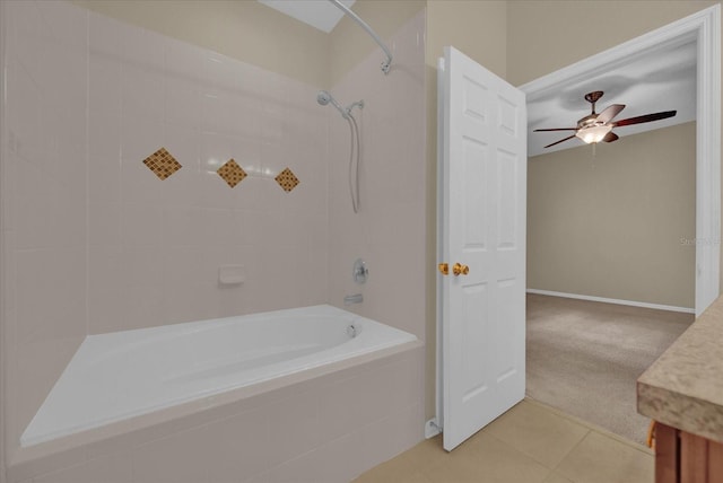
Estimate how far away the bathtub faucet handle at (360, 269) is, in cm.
202.3
